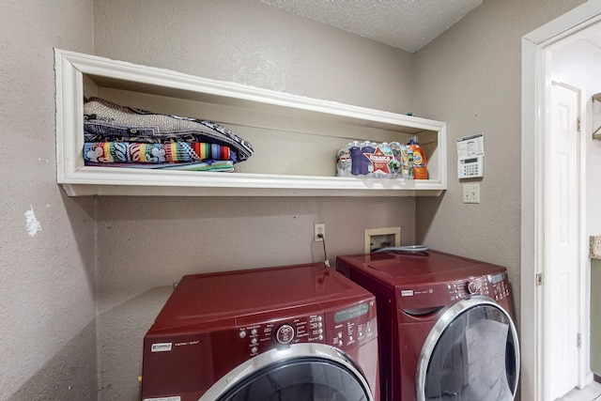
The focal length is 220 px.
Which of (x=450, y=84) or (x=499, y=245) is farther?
(x=450, y=84)

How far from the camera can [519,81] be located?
3.50 ft

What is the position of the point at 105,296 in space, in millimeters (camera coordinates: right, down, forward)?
(-861, 423, 994)

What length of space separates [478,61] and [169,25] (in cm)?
161

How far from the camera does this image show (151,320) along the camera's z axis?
3.44 ft

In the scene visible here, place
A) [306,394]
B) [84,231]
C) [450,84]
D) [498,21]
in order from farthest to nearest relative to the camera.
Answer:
1. [450,84]
2. [498,21]
3. [84,231]
4. [306,394]

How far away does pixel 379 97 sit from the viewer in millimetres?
1529

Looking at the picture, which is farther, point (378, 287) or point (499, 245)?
point (499, 245)

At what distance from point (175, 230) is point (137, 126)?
0.51 meters

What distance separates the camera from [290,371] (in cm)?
60

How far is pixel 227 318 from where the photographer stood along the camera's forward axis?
0.64 meters

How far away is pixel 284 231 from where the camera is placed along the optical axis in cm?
129

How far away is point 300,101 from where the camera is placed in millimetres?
1058

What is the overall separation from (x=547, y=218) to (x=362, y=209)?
85 centimetres

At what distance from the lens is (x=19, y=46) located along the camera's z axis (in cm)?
57

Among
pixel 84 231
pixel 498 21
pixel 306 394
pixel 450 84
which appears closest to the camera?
pixel 306 394

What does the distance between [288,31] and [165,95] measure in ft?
2.56

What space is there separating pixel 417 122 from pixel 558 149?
1.04m

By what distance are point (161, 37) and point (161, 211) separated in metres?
0.82

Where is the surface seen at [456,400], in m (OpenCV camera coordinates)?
(0.60, 0.77, 0.87)

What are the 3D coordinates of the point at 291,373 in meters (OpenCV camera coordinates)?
(-0.02, 0.46, 0.60)

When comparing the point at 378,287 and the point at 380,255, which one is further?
the point at 380,255

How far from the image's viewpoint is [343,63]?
142 centimetres
